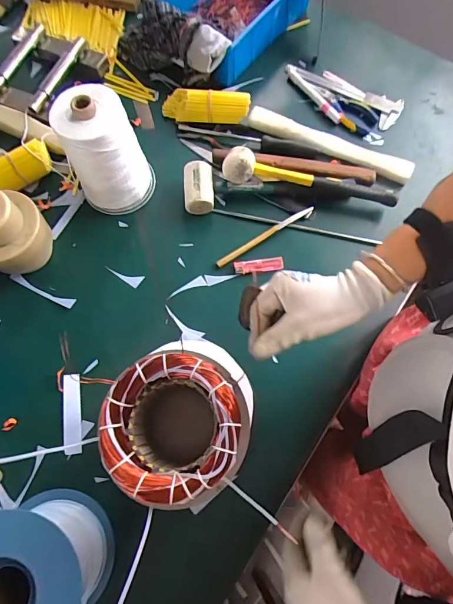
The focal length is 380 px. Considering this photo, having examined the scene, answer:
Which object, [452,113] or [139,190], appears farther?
[452,113]

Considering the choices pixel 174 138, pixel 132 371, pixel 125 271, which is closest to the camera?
pixel 132 371

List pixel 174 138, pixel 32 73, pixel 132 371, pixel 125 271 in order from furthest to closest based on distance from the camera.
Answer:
pixel 32 73 → pixel 174 138 → pixel 125 271 → pixel 132 371

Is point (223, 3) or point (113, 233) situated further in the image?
point (223, 3)

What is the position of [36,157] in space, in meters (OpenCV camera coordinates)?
(-0.321, -0.244, 0.643)

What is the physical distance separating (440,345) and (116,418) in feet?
1.007

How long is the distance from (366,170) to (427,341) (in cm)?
41.7

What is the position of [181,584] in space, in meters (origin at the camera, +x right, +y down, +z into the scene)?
(-0.074, 0.463, 0.624)

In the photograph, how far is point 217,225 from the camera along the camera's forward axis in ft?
2.128

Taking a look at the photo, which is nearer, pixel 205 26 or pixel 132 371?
pixel 132 371

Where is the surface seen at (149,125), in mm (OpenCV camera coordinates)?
(-144, -328, 708)

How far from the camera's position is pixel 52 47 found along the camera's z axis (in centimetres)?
75.5

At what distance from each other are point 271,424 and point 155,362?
25.1 cm

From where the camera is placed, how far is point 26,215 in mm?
555

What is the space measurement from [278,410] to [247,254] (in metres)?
0.248

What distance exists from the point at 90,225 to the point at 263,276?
30.7cm

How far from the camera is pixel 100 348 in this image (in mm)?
578

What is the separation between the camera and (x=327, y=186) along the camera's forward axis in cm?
63.2

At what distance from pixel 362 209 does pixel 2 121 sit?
663mm

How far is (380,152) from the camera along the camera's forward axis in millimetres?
681

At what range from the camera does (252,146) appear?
696mm

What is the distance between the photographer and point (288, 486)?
529 millimetres

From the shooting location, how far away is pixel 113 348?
22.79 inches
